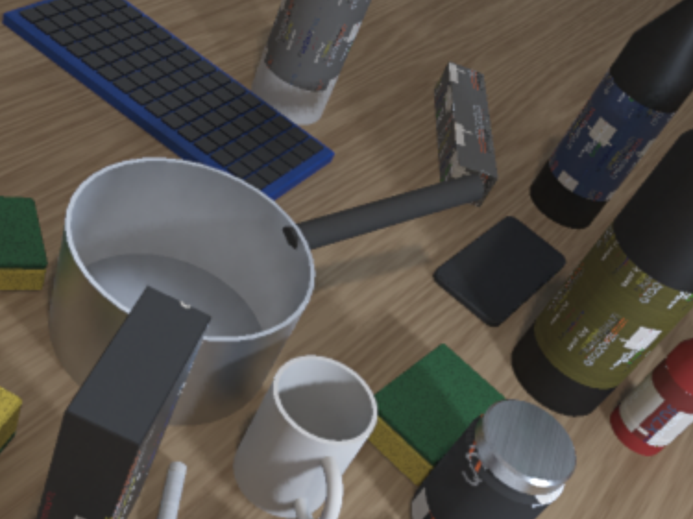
Operator: What's the depth to the spot at (54, 473)? Tell me briefly.
Robot: Roughly 17 inches.
Operator: checking depth order, the bottle located at (668, 246) or the phone located at (499, 270) nearer the camera? Tell me briefly.
Robot: The bottle is closer.
Operator: What's the z-distance of the spot at (601, 126) from the camera? Tell me briefly.
Robot: Estimated at 37 inches.
